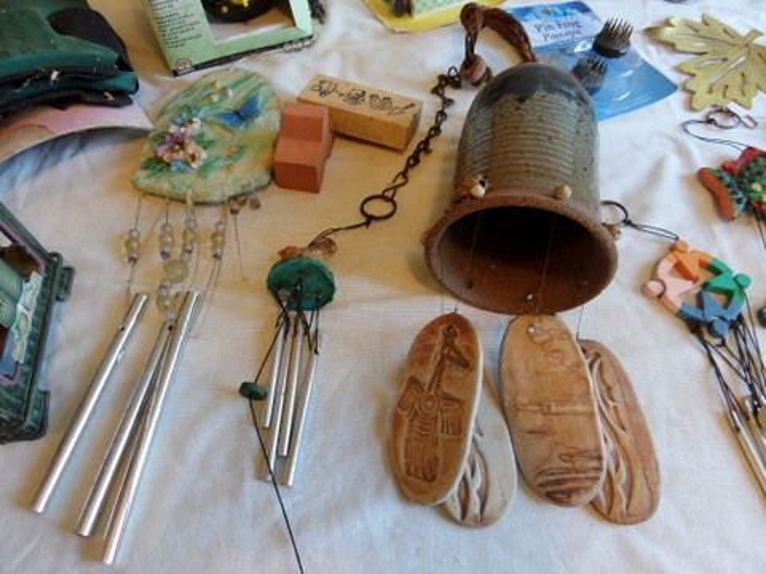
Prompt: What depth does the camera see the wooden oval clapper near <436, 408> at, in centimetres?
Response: Looking through the camera, the wooden oval clapper near <436, 408> is about 29.9 centimetres away.

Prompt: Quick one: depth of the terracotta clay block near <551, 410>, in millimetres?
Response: Relative to the camera, the terracotta clay block near <551, 410> sits at a depth of 298 millimetres.

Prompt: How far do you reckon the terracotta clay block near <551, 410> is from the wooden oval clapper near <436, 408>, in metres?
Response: As the crow flies, the terracotta clay block near <551, 410> to the wooden oval clapper near <436, 408> is 0.047 metres.

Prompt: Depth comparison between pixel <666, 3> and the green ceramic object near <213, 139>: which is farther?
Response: Of pixel <666, 3> and the green ceramic object near <213, 139>, the camera is farther from pixel <666, 3>.

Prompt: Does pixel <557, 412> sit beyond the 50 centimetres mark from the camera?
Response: No

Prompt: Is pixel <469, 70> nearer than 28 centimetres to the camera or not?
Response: No

